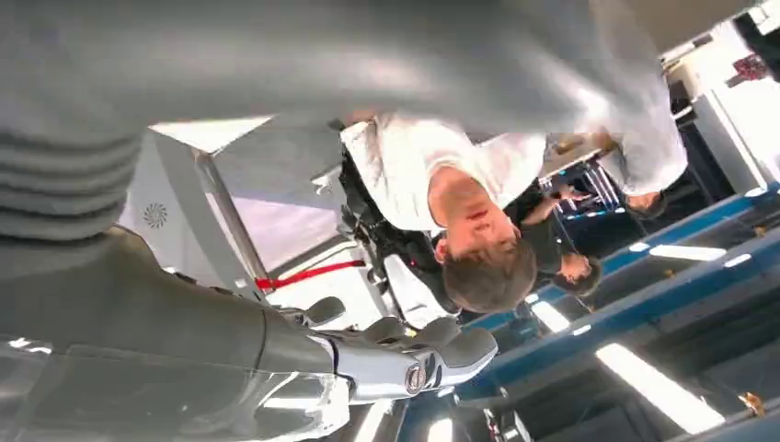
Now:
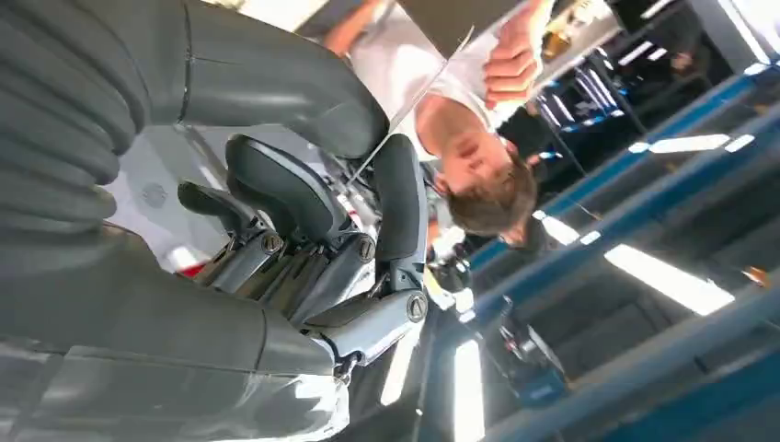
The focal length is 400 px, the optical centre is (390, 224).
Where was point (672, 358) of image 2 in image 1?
out of view
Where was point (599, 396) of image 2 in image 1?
out of view
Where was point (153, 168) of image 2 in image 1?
[160, 189]
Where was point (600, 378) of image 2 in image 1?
out of view
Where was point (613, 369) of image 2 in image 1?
out of view
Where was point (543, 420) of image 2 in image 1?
out of view
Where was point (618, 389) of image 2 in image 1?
out of view
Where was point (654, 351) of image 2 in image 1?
out of view
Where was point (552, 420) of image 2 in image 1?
out of view
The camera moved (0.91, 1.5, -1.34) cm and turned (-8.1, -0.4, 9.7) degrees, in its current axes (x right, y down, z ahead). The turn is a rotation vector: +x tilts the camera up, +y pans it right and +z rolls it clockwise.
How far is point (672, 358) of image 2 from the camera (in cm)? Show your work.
In image 1: out of view, so can't triangulate
Estimated depth ≈ 219.0 cm
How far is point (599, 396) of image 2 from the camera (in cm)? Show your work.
In image 1: out of view, so can't triangulate
Estimated depth ≈ 228.1 cm
